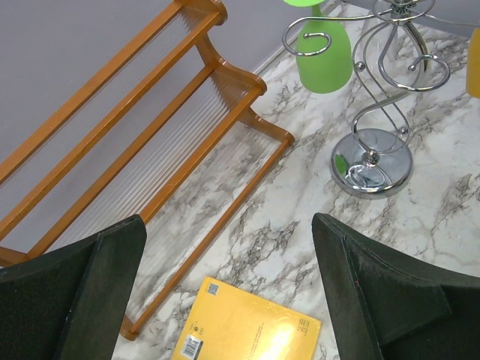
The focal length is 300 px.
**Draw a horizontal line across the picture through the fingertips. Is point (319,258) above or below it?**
below

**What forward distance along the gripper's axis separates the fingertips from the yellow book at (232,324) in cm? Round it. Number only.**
5

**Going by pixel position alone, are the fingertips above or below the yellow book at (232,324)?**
above

